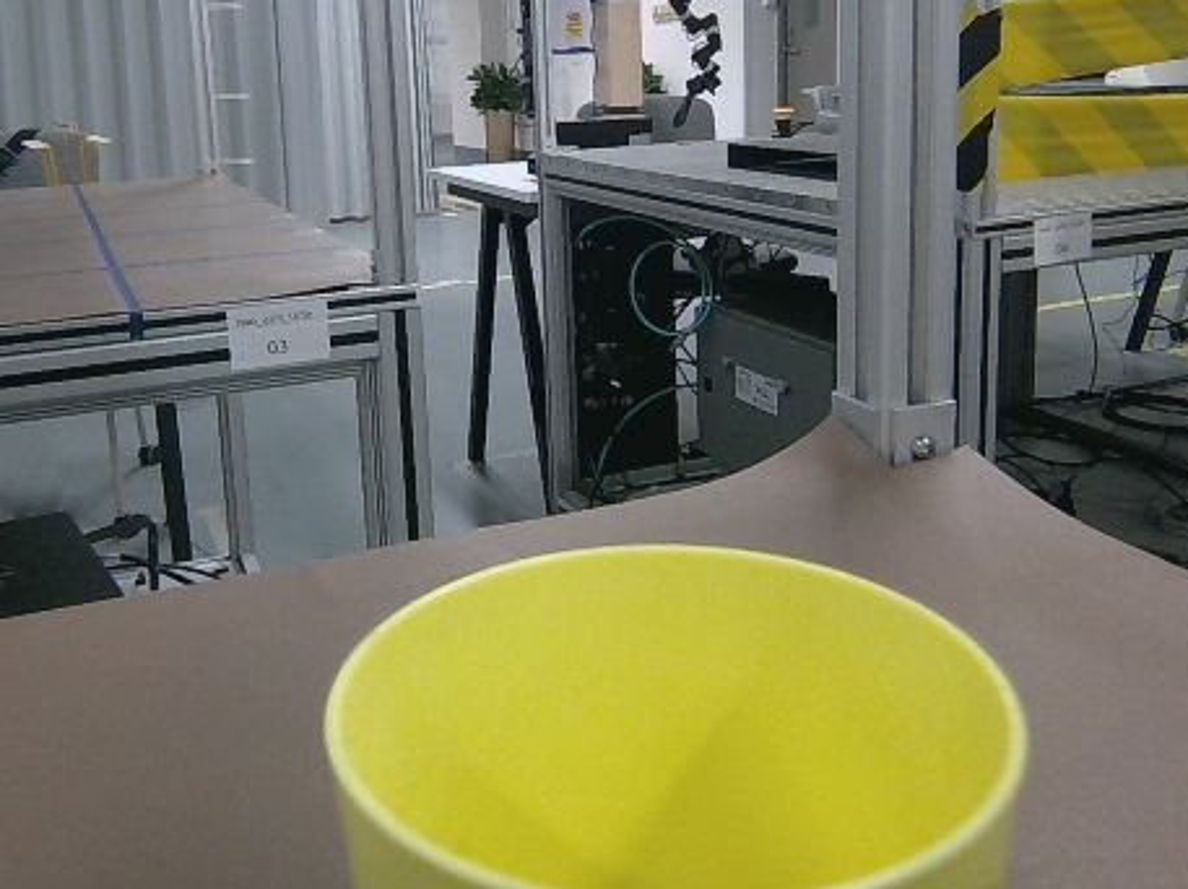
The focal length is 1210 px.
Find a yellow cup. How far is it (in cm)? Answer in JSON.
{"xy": [606, 718], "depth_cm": 18.4}
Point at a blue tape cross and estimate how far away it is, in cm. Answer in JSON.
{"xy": [115, 271], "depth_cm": 117.1}
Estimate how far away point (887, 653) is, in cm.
16.5
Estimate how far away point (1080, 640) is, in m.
0.33
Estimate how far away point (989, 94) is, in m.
1.25
